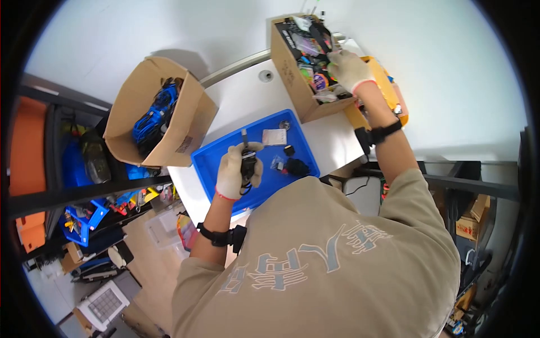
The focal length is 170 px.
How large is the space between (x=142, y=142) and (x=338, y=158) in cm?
77.4

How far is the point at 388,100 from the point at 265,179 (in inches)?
22.77

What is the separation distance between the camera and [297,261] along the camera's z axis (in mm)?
230

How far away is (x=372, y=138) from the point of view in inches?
13.67

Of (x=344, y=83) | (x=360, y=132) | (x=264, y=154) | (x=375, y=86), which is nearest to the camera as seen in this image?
(x=375, y=86)

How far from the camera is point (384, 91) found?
479mm

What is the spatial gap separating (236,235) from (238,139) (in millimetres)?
402

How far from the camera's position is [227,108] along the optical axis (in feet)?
2.321

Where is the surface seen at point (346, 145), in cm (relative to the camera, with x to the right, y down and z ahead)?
(35.6, -11.4, 71.9)

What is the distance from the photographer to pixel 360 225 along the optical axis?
0.239 metres

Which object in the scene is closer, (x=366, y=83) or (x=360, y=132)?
(x=366, y=83)

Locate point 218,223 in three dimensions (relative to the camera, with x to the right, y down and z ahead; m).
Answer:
(-0.110, 0.118, 0.366)

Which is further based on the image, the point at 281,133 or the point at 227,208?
the point at 281,133

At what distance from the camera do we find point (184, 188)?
0.706 metres

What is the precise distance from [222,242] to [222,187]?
142mm

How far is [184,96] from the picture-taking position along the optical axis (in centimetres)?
38.1

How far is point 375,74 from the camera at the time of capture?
0.476m

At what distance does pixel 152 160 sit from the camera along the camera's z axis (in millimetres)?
393

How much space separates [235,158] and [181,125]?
22.8cm

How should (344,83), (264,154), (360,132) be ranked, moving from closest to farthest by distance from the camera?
(344,83) < (360,132) < (264,154)

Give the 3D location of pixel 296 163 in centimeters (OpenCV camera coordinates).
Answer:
(10.9, -2.7, 66.9)

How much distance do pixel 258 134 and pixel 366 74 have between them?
1.514ft
